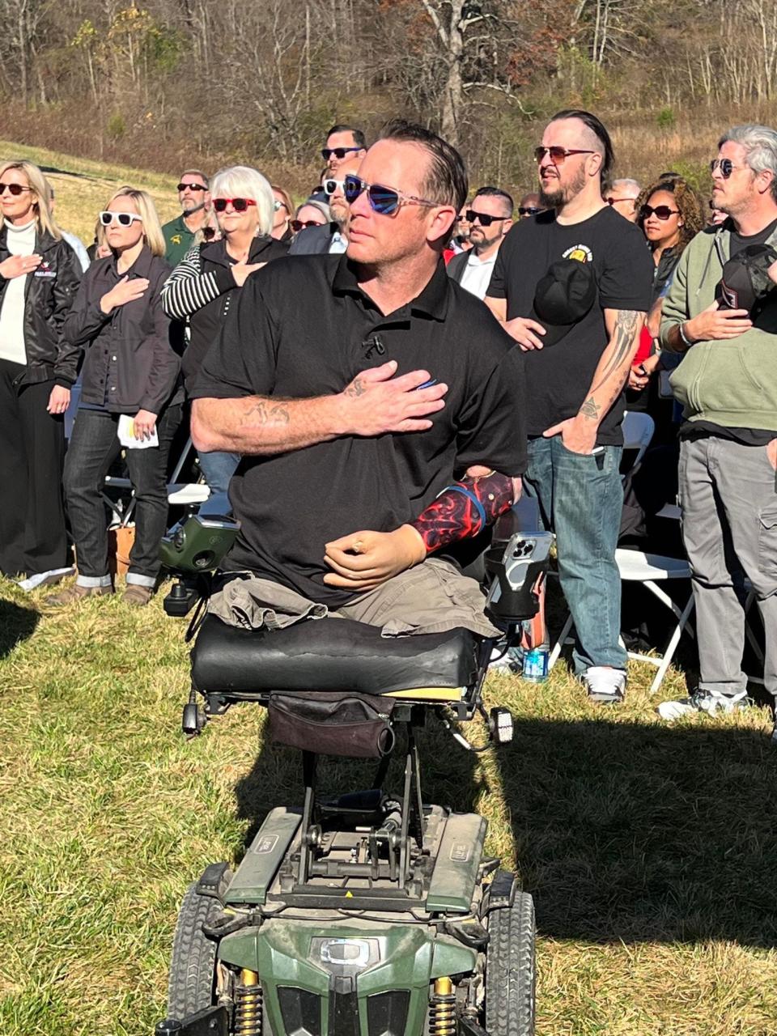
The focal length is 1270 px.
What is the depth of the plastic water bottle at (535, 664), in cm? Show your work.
Edges: (535, 647), (535, 683)
Real span: about 18.3 cm
Apparent span = 683 - 647 = 36 px
Distance from the camera = focal length * real span / apparent span = 1270 * 18.3 / 36 = 645.6 cm
